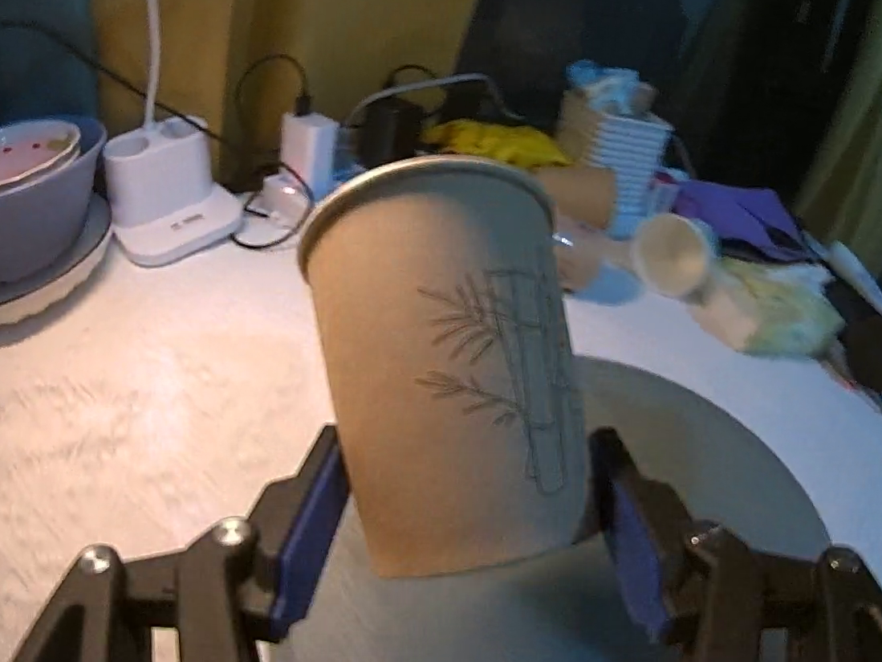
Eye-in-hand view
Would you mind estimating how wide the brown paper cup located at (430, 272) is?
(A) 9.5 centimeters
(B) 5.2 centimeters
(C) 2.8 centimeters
(B)
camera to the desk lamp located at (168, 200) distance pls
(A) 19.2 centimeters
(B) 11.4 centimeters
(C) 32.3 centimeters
(C)
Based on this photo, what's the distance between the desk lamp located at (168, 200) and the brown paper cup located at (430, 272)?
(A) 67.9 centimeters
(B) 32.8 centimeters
(B)
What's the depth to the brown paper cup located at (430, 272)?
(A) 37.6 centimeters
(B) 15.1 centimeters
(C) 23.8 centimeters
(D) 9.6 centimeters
(D)
